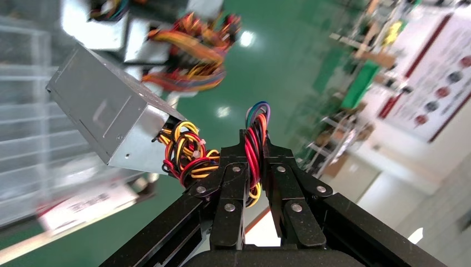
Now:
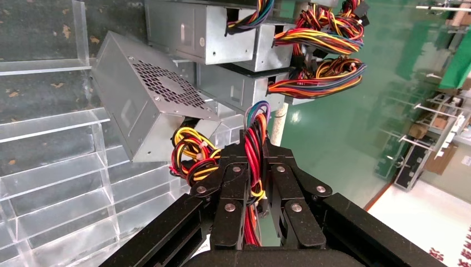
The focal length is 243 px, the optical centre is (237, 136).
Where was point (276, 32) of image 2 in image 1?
[150, 29]
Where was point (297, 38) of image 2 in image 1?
[167, 39]
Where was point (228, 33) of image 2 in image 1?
[92, 21]
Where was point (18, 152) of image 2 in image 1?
out of view
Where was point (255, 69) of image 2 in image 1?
[126, 58]
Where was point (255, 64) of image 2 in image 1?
[126, 53]
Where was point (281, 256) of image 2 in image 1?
on the gripper
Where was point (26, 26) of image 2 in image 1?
out of view
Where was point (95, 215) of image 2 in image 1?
out of view
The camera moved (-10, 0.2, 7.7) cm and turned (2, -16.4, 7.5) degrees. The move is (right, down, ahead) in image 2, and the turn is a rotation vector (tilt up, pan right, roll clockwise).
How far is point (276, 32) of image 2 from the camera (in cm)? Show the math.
Match in image 1: (150, 29)
Lens distortion: small
With the camera's turn undone = (150, 29) rotated by (-2, 16.4, -7.5) degrees = (212, 52)
Disparity in x = 212 - 276 = -64 px
Pixels from centre = 212 - 237 = -25 px
Depth = (focal length × move right - pixels from centre × move ahead) / disparity = (243 × (-10) - (-25) × 7.7) / (-64) = (-2430 - (-192.5)) / (-64) = -2237.5 / (-64) = 35.0 cm
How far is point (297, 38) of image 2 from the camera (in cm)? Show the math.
Match in image 1: (167, 39)
Lens distortion: small
With the camera's turn undone = (167, 39) rotated by (-2, 16.4, -7.5) degrees = (228, 58)
Disparity in x = 228 - 297 = -69 px
Pixels from centre = 228 - 237 = -9 px
Depth = (focal length × move right - pixels from centre × move ahead) / disparity = (243 × (-10) - (-9) × 7.7) / (-69) = (-2430 - (-69.3)) / (-69) = -2360.7 / (-69) = 34.2 cm
